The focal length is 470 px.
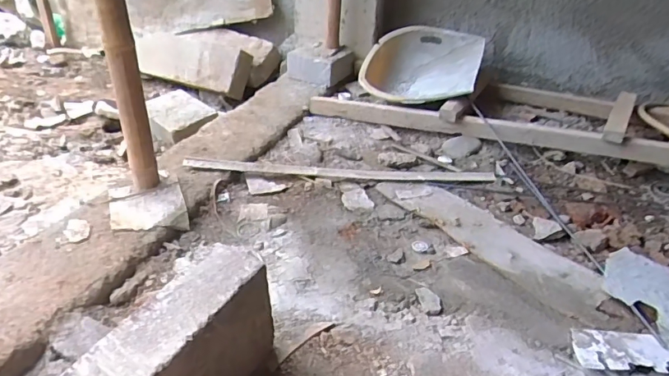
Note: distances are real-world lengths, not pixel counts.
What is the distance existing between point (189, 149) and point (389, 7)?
44.76 inches

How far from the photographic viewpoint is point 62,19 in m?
2.33

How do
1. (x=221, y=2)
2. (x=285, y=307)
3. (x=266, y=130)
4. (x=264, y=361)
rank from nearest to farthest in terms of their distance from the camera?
1. (x=264, y=361)
2. (x=285, y=307)
3. (x=266, y=130)
4. (x=221, y=2)

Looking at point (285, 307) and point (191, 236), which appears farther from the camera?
point (191, 236)

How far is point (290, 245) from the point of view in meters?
1.05

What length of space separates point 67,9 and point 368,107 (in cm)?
169.0

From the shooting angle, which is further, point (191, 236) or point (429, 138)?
point (429, 138)

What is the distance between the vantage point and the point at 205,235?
1082mm

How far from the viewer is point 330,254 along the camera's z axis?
1031 mm

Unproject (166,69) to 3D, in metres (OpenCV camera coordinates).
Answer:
(-0.709, -0.501, 1.981)

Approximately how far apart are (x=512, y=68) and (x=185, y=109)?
4.033 ft

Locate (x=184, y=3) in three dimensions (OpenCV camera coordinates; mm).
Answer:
(-664, -817, 2079)

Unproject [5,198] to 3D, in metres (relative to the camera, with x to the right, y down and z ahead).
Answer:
(-0.849, 0.026, 1.211)

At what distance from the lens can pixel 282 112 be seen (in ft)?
5.07

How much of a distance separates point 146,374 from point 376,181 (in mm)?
863

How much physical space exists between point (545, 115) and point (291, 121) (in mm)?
868

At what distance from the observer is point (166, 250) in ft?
3.36

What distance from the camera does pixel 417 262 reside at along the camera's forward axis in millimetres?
1035

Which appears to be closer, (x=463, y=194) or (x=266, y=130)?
(x=463, y=194)

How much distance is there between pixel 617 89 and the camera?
163.5cm

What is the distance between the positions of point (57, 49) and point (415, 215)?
1.95m

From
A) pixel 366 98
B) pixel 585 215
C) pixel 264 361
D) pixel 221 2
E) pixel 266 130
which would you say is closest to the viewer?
pixel 264 361

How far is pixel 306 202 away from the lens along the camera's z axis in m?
1.20
